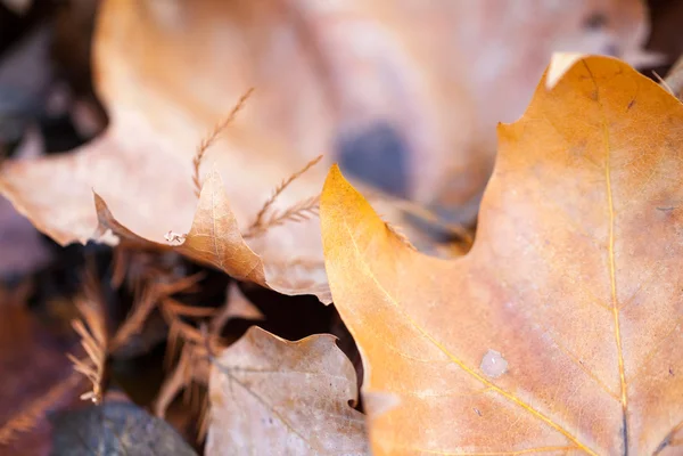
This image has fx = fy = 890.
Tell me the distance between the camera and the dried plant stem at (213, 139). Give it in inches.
In camera coordinates, the dried plant stem at (213, 139) has a depth of 11.3 inches.
